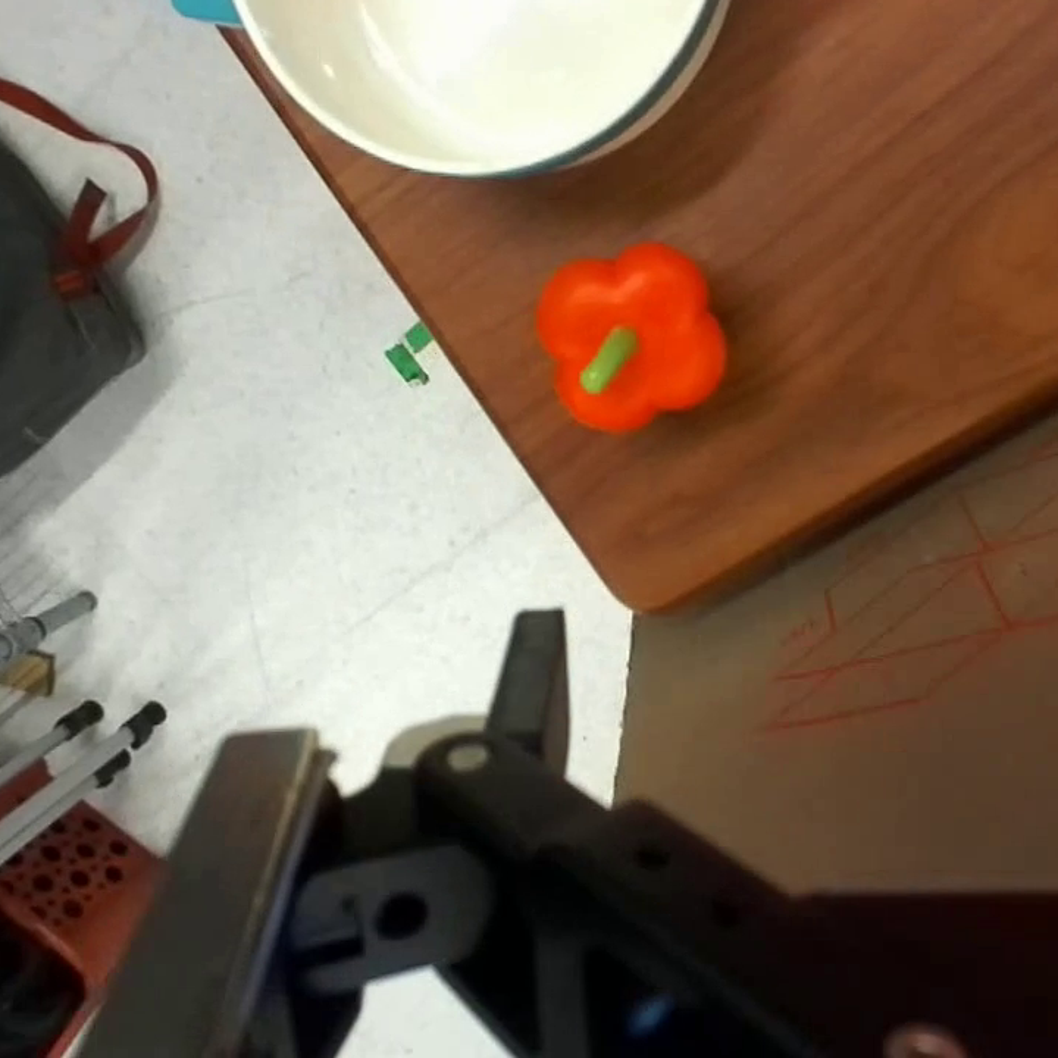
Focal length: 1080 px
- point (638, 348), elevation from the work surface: 0.053 meters
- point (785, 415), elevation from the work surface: 0.000 meters
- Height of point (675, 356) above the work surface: 0.049 meters
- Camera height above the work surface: 0.323 meters
